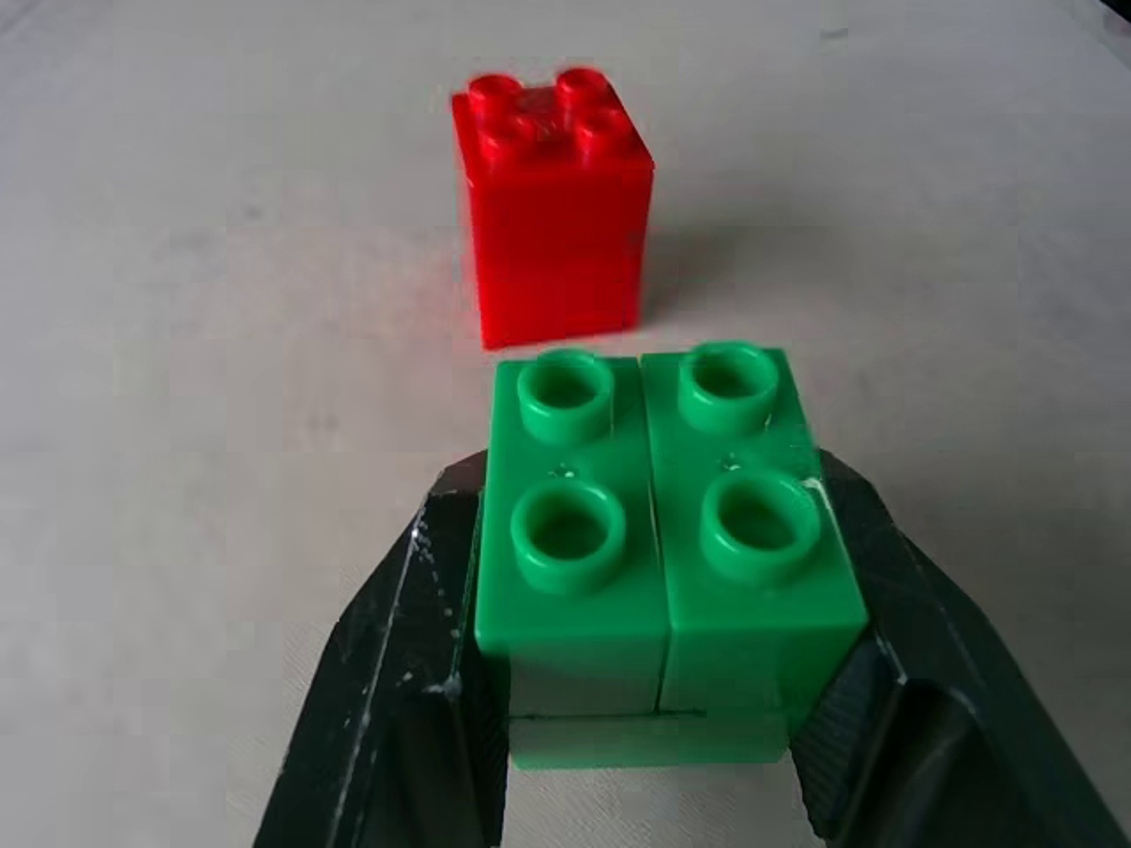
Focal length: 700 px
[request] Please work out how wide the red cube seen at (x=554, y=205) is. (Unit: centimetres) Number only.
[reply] 3.2
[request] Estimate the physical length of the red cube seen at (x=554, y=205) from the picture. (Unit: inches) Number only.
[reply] 1.9
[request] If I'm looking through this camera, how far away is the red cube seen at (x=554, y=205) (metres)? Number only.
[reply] 0.120
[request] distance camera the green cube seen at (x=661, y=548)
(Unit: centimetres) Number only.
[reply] 6.5
